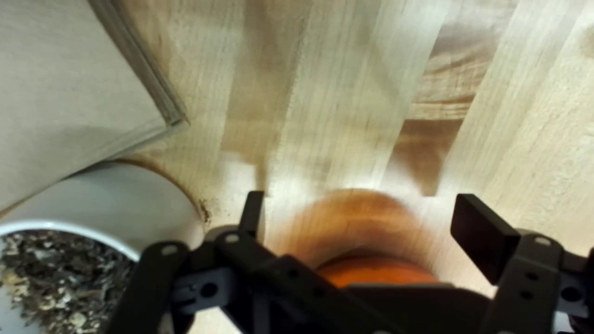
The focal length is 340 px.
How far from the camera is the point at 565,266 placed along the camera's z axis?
111 millimetres

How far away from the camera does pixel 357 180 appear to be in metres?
0.169

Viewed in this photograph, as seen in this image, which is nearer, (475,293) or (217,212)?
(475,293)

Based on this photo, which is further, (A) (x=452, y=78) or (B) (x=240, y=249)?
(A) (x=452, y=78)

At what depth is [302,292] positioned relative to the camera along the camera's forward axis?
0.084 metres

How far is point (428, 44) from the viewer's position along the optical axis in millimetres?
143

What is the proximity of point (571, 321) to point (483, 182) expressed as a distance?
0.070m

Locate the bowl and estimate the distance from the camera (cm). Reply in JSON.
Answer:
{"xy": [377, 271], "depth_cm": 17.3}

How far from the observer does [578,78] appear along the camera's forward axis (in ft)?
0.490

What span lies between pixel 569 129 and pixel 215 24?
0.546ft

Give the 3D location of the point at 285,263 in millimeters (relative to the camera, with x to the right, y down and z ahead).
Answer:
(-3, 27, 94)

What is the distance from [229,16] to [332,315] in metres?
0.119

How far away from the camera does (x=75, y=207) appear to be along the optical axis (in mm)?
133

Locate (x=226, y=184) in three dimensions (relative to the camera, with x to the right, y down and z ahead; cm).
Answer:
(-3.5, 0.9, 17.0)

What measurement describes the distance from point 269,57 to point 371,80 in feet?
0.149

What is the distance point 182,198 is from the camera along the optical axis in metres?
0.164

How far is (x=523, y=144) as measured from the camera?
0.529ft
